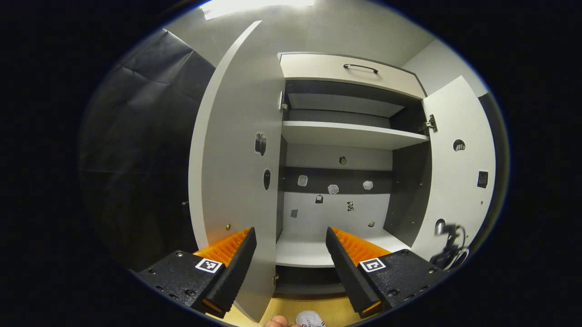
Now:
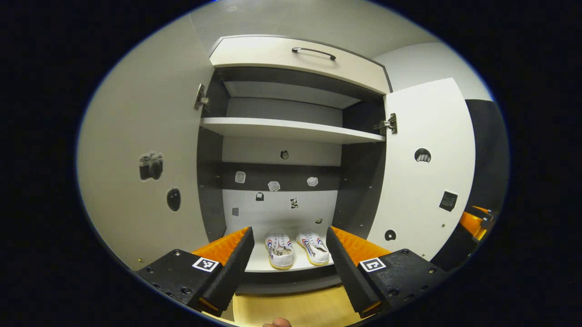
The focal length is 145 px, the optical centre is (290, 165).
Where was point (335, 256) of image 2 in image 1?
on the gripper
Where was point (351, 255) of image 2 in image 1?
on the gripper
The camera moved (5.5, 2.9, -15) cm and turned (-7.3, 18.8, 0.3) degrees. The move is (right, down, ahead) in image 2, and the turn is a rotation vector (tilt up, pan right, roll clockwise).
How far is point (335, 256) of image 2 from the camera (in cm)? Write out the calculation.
Same point in image 1: it moves with the camera, so can't triangulate
Depth ≈ 9.9 cm
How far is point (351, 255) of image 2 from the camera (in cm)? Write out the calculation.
Same point in image 1: it moves with the camera, so can't triangulate
Depth ≈ 8.6 cm
